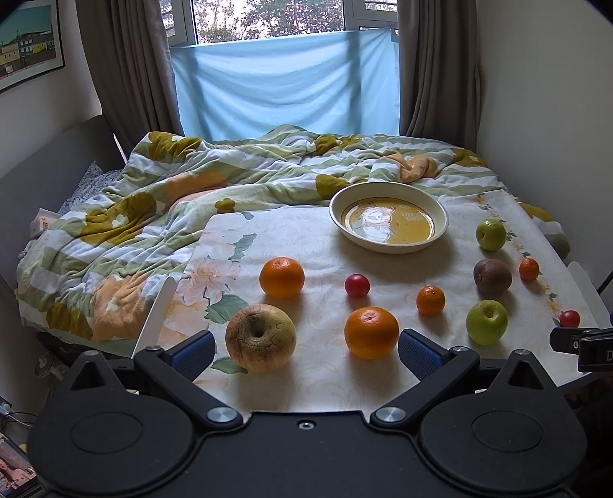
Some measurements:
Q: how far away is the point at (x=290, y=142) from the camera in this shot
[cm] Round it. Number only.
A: 123
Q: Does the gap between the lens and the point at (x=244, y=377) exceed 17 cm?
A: Yes.
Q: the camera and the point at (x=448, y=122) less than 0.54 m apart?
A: No.
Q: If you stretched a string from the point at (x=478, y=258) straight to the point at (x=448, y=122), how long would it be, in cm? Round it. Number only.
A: 134
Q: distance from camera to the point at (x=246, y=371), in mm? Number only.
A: 298
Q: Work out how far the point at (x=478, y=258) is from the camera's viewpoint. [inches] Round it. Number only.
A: 16
